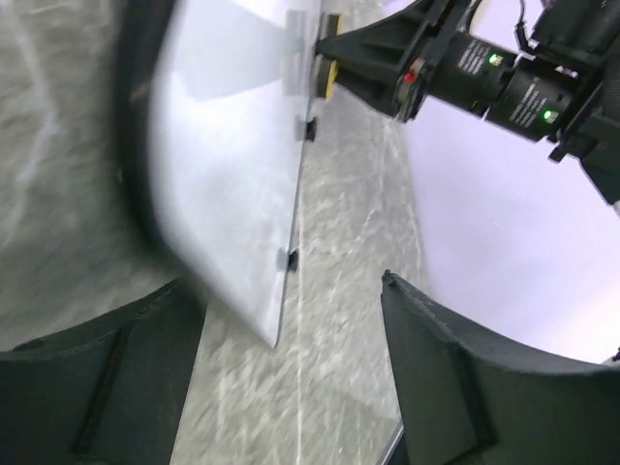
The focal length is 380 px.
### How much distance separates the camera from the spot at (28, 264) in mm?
203

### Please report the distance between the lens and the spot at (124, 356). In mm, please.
83

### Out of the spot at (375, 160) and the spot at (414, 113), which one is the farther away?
spot at (375, 160)

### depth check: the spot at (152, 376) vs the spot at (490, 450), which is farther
spot at (152, 376)

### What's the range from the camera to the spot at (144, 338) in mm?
93

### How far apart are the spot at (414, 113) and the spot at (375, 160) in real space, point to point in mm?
263

